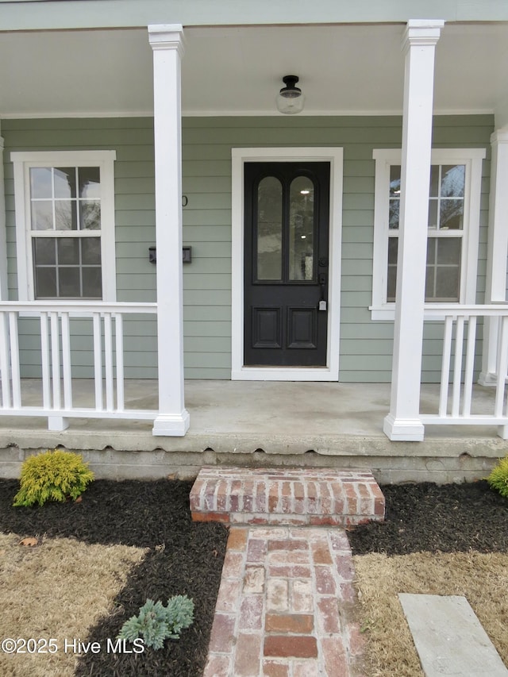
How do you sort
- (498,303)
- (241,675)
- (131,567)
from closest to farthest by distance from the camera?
(241,675) → (131,567) → (498,303)

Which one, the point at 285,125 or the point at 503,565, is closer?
the point at 503,565

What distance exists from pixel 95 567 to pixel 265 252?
2.87 meters

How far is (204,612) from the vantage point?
169 centimetres

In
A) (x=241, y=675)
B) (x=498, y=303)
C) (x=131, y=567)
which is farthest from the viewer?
(x=498, y=303)

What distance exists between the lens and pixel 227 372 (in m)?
4.10

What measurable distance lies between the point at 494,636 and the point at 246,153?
12.1 ft

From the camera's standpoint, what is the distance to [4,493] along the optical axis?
8.64ft

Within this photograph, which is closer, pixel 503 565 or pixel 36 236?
pixel 503 565

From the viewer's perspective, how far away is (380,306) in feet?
13.1

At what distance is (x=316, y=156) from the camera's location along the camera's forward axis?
12.7 feet

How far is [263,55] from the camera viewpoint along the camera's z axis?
2895 mm

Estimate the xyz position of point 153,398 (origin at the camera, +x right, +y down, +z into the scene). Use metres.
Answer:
(-0.77, 0.47, 3.41)

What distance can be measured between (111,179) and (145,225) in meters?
0.50

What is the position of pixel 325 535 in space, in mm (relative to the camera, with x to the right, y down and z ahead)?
(358, 993, 2232)

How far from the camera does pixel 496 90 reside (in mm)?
3426

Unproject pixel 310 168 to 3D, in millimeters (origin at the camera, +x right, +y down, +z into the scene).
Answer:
(506, -1514, 3945)

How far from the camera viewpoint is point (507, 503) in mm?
2453

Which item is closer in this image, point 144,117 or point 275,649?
point 275,649

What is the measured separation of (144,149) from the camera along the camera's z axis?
3951mm

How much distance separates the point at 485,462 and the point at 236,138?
3194 mm

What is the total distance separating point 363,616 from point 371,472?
100 centimetres

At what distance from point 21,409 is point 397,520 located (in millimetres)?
2342
